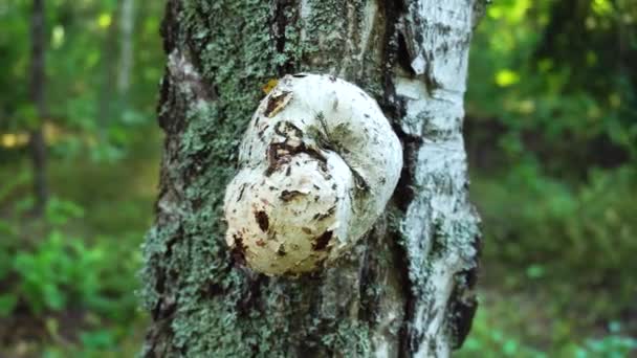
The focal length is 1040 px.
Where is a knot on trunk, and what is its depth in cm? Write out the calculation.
Location: (310, 174)
Edges: (262, 270), (354, 86)
Size in the image = √((354 - 262)² + (270 - 86)²) = 206 px
Physical size ≈ 16.0 cm
Depth = focal length · physical size / size in the image = 1040 · 16.0 / 206 = 80.8 cm
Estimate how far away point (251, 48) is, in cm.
94.0
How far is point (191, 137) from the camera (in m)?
0.99
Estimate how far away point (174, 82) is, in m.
1.00
